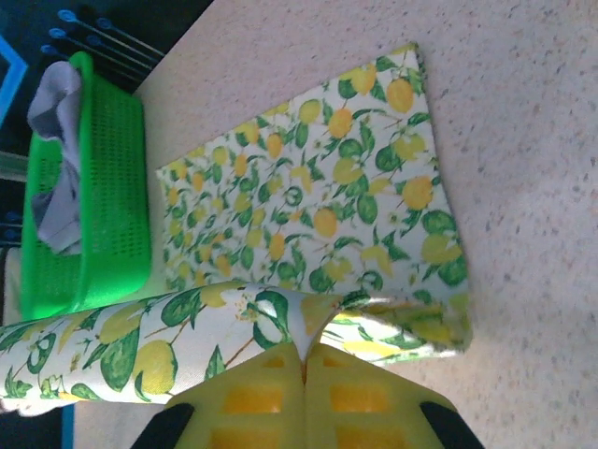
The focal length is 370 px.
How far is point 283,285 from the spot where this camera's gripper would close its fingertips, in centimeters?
23.3

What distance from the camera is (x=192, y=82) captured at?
480 millimetres

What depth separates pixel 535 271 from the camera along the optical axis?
0.201 meters

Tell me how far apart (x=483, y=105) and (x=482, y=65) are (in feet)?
0.090

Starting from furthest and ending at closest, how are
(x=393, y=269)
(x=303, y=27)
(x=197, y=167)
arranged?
1. (x=197, y=167)
2. (x=303, y=27)
3. (x=393, y=269)

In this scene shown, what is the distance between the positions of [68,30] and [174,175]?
24.6 cm

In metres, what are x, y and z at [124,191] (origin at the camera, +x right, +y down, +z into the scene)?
(-0.233, -0.049, 0.482)

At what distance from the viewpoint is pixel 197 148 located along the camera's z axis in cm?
44.8

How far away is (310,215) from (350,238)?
0.046 m

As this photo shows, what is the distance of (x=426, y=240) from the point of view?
243 mm

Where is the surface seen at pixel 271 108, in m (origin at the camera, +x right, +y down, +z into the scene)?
(-0.029, -0.119, 0.366)

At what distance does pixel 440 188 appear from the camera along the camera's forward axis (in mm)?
241

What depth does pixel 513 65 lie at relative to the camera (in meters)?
0.221

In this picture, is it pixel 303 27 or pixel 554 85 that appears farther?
pixel 303 27

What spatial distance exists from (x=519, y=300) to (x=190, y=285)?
0.334m

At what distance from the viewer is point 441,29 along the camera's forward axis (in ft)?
0.836

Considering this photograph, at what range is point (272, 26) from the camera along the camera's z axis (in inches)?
15.03

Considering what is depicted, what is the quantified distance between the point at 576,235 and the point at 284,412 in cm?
19.9

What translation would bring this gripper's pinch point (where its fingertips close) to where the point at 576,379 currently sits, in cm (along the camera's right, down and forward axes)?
(13.9, 4.2, 9.1)

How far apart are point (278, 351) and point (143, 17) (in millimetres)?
546

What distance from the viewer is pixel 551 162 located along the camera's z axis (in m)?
0.202

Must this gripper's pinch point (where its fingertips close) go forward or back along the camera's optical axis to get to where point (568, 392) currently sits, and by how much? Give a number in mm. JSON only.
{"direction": "forward", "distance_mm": 92}

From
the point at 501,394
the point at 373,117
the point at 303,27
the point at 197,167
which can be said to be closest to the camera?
the point at 501,394

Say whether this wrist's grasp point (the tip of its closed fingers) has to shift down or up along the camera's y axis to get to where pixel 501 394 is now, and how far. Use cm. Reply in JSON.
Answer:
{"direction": "down", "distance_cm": 5.9}

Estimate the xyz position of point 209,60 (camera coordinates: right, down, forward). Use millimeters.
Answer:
(-114, -211, 457)

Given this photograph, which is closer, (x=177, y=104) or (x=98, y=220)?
(x=98, y=220)

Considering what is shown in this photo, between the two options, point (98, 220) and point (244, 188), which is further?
point (98, 220)
